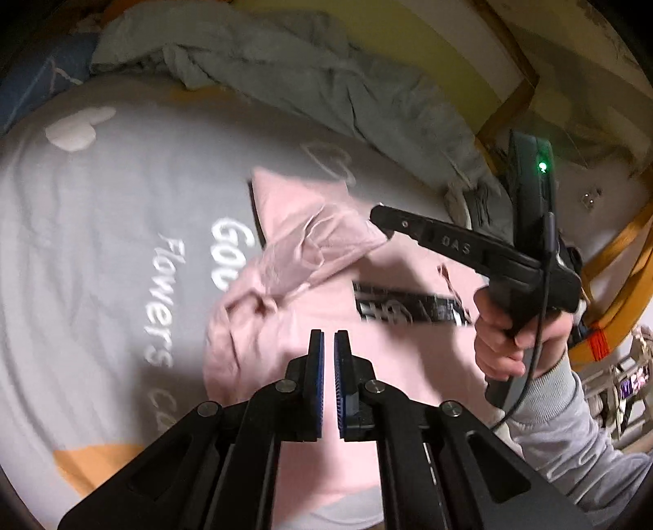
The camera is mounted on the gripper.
Is the rumpled grey-green blanket at [326, 82] in excess of 0.2 meters from the lens? yes
i need the depth for the pink shirt at [407, 350]
Use m. 0.225 meters or so.
The surface at [478, 109] is how far from the camera (m)? Estimated at 1.013 meters.
is the surface at [308, 83] further away than 0.35 meters from cam yes
What margin of depth does the surface at [338, 74] have over the surface at [270, 299] (m)? Around 0.310 meters deeper.
Work out how far the surface at [179, 311] is from the camera's viewpoint. Use m. It's roughly 0.143 meters from the lens.
What's the distance between the pink shirt at [407, 350] and the rumpled grey-green blanket at [326, 82] (m)? Estimated: 0.599 meters.
Estimate depth: the surface at [280, 416]. Use m. Looks like 0.067 meters.
